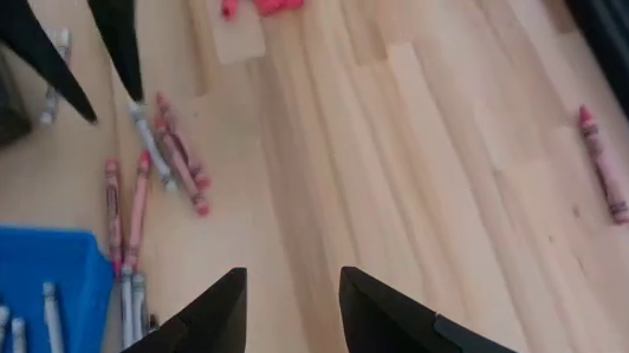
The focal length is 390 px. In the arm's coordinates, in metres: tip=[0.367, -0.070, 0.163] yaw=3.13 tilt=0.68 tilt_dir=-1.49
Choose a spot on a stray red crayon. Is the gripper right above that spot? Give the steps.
Stray red crayon: pixel (601, 164)
Where the gripper would land: (294, 317)
Offset right in the picture ≈ 0.228 m
Offset up in the picture ≈ 0.107 m
Picture right, in the arm's axes = (cos(yaw), sin(yaw)) = (cos(3.13), sin(3.13)) = (-1.000, 0.012)
Picture up, in the arm's axes = (-sin(yaw), cos(yaw)) = (-0.012, -1.000)
Move = offset right * picture right + offset up * picture up = 0.228 * (-1.000, 0.012) + 0.107 * (-0.012, -1.000) = (-0.229, -0.104) m
New position = tip + move = (0.367, -0.070) + (-0.229, -0.104) = (0.138, -0.174) m
Length of the move = sqrt((-0.229)^2 + (-0.104)^2) = 0.252 m
Lined up (within 0.02 m)? 0.252 >= 0.02, so no
